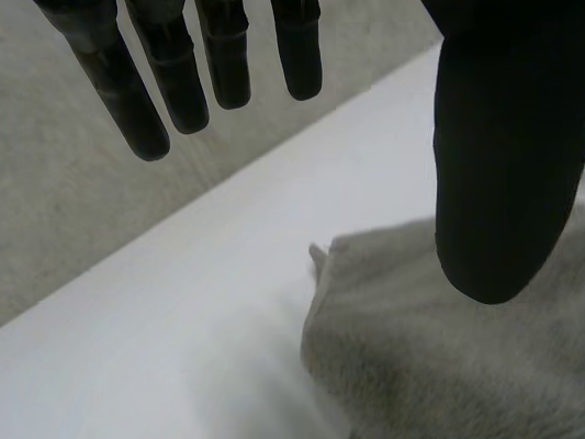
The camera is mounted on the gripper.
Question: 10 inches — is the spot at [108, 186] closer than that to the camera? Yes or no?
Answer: No.

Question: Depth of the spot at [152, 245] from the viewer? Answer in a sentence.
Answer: It's roughly 25.2 inches from the lens.

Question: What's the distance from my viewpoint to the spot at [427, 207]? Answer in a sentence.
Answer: It's 17.0 inches away.

